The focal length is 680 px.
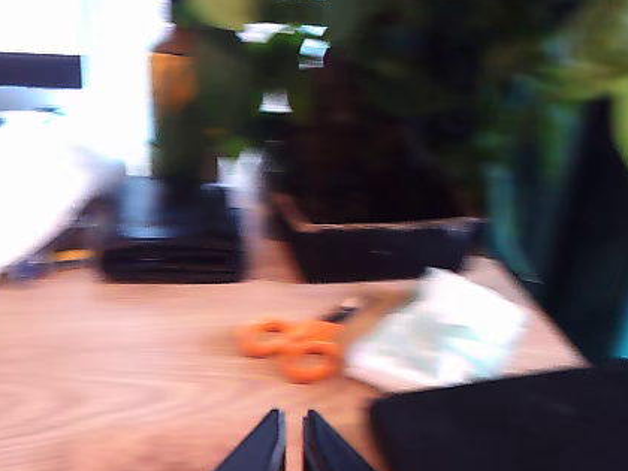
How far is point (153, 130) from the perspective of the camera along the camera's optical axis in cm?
48.4

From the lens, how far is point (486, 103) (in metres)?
0.402

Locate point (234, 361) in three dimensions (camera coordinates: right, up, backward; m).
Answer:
(-0.042, -0.066, -0.352)

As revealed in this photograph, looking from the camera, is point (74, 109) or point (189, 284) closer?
point (189, 284)

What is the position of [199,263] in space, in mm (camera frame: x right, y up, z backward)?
(-71, -18, -418)

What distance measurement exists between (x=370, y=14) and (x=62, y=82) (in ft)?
0.572

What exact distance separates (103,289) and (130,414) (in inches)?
4.47

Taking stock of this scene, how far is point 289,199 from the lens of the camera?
478 mm

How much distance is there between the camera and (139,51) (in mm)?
496

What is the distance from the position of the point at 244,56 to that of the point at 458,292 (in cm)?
17.9

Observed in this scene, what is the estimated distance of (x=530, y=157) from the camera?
43.5 centimetres

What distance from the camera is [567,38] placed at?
36.2 centimetres

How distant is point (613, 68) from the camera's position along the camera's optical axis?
1.093ft

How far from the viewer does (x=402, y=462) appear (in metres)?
0.267

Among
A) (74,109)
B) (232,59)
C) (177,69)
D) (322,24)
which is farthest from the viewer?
(74,109)

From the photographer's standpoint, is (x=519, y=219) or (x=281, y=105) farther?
(x=519, y=219)

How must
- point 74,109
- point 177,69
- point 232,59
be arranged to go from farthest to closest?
point 74,109, point 177,69, point 232,59

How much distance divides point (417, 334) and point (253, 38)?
18.5cm

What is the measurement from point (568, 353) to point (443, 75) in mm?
174

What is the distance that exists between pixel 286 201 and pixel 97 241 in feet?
0.417

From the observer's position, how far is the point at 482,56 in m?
0.400

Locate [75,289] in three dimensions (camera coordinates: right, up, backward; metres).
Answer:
(-0.142, -0.032, -0.399)

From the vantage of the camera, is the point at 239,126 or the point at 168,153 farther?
the point at 168,153
